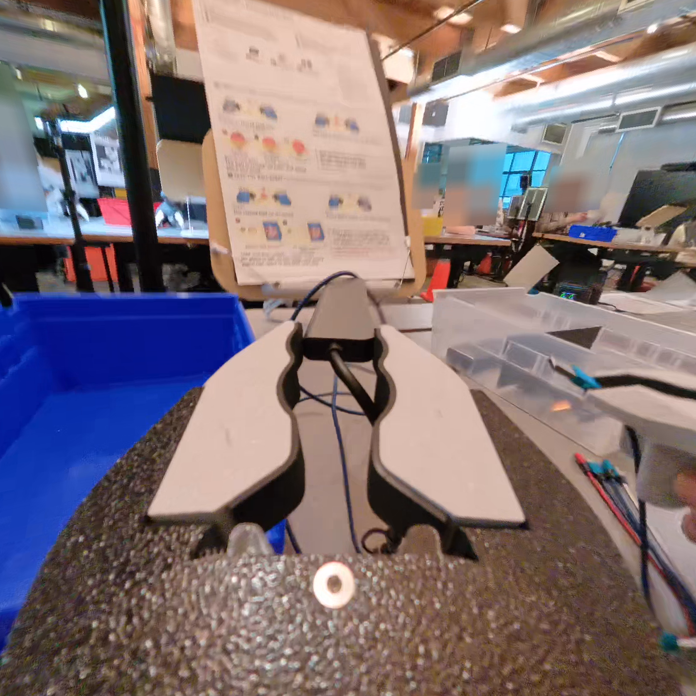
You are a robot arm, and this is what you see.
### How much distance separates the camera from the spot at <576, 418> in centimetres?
35.8 centimetres

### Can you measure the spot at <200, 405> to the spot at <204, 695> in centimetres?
5.7 centimetres

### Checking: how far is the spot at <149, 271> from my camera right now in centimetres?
76.9 centimetres

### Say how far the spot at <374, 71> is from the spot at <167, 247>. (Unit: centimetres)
135.7 centimetres

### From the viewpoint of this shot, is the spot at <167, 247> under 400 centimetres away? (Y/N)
Y

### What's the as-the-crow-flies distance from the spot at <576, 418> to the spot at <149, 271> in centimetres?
85.4 centimetres

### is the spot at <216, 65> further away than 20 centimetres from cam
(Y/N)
Y

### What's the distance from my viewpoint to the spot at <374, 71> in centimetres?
58.0 centimetres

